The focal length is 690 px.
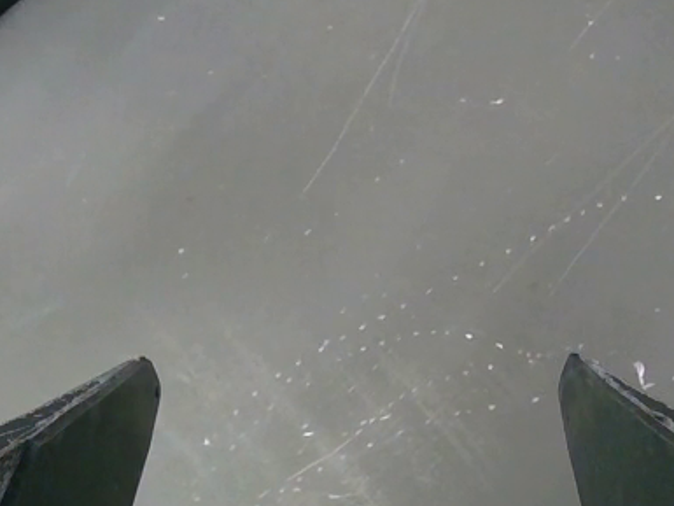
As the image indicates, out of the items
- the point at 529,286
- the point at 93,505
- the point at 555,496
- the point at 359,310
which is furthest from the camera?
the point at 359,310

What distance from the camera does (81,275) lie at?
42.2 cm

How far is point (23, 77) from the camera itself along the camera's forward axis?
0.491 meters

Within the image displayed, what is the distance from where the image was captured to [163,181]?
1.394 feet

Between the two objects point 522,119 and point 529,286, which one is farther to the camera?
point 522,119

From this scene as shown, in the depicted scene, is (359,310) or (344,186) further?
(344,186)

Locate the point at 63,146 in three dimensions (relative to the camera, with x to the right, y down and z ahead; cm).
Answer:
(-17.8, -6.9, 45.9)

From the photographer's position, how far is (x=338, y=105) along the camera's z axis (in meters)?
0.402

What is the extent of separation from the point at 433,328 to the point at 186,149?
0.192 m

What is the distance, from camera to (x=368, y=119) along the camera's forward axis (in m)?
0.393

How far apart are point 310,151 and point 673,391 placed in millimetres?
228

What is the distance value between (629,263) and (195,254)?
0.235m

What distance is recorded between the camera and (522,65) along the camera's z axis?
0.373 meters

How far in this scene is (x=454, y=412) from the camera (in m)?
0.326

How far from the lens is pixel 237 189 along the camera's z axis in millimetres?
406

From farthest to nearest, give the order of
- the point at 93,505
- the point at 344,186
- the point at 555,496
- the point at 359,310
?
1. the point at 344,186
2. the point at 359,310
3. the point at 555,496
4. the point at 93,505

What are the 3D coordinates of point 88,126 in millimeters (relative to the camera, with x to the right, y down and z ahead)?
(-161, -82, 458)

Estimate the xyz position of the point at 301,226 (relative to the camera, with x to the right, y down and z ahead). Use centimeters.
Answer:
(-1.9, -1.4, 38.4)

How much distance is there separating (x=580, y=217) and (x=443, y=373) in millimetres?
103

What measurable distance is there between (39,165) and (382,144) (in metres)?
0.233

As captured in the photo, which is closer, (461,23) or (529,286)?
(529,286)

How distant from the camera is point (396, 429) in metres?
0.332

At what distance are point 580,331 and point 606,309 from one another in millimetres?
17
